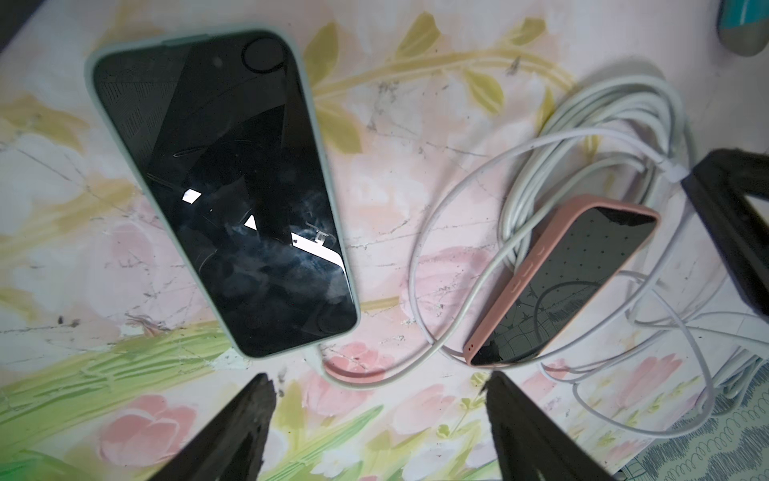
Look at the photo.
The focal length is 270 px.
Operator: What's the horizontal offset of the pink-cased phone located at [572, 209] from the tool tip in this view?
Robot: right 10.5cm
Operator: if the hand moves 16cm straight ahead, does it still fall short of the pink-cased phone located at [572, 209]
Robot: nope
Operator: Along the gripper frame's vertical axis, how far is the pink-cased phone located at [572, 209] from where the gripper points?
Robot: up 3.3cm
